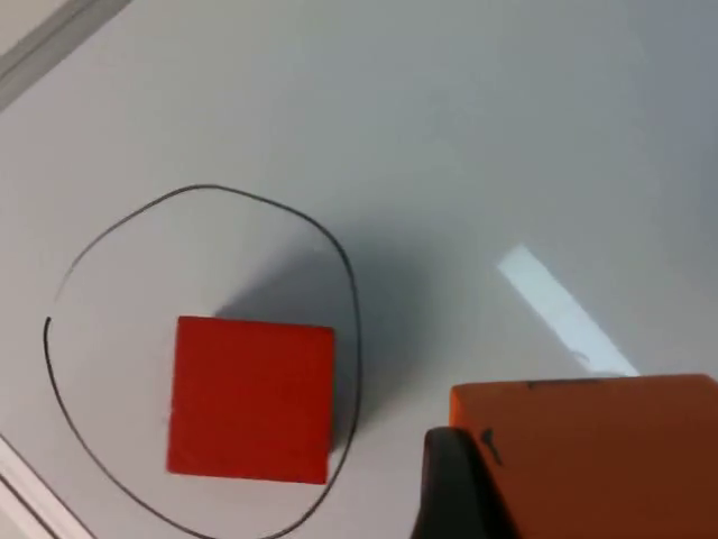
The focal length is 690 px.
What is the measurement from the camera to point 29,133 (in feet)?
0.91

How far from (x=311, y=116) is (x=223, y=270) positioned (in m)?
0.07

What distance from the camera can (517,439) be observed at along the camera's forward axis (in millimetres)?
118

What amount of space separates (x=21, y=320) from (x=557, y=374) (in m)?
0.21

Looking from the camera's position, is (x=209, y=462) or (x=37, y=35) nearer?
(x=209, y=462)

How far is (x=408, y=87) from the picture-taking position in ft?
0.93

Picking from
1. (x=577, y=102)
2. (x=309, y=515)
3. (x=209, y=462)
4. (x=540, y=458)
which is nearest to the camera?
(x=540, y=458)

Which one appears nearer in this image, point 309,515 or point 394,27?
point 309,515

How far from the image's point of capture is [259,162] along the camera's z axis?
0.28 m

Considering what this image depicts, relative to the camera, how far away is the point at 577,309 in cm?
27.4

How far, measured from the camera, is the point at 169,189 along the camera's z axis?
27.4cm

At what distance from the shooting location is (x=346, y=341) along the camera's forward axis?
269mm

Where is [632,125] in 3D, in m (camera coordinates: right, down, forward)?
(0.110, -0.064, 0.284)

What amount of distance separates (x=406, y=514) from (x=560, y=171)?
149mm

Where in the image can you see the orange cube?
(595, 456)

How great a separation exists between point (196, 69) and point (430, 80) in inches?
3.74

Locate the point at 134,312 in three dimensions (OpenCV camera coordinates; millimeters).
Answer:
(-89, 12, 269)

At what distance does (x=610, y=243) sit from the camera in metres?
0.28
